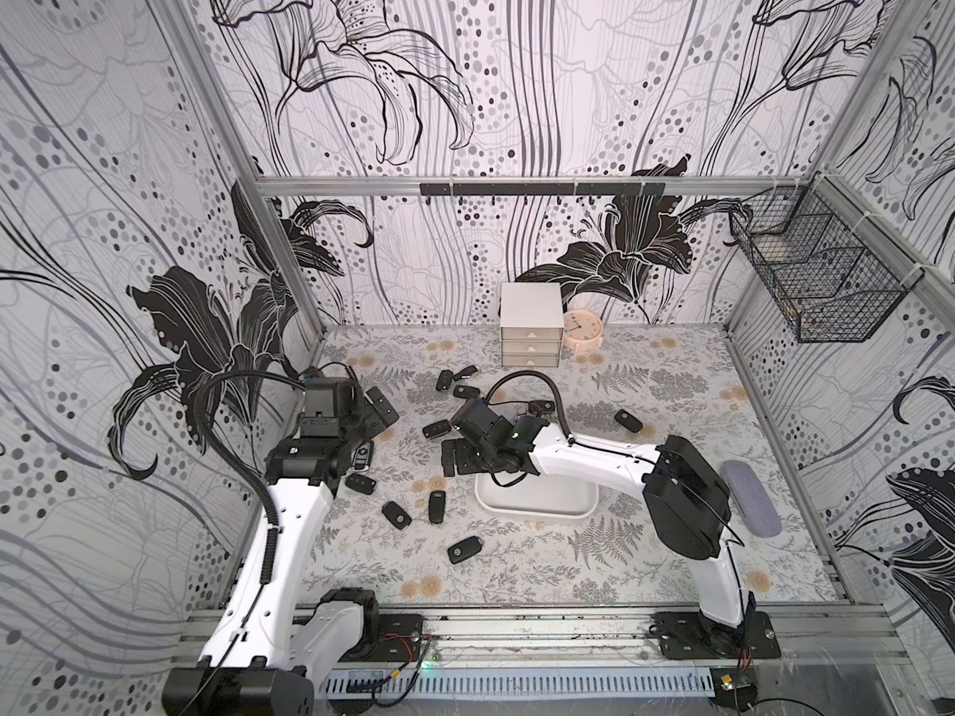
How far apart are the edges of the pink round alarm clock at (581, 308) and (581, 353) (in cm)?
13.9
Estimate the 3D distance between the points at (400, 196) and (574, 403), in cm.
62.8
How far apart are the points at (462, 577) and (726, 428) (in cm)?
68.2
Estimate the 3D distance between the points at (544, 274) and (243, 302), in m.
0.700
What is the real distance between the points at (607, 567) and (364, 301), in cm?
89.0
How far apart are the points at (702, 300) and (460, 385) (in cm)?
71.3
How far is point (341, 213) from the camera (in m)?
0.998
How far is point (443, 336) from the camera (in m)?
1.219
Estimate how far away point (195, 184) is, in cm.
77.8
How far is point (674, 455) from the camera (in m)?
0.522
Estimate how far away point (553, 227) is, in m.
1.041
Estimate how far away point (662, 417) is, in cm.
104.1
